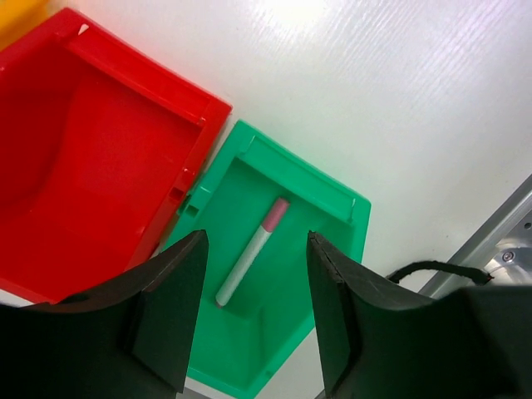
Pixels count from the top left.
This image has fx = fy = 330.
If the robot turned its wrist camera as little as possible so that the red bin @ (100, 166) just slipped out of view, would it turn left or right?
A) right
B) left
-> A) right
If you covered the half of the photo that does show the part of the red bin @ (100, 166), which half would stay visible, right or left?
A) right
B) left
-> A) right
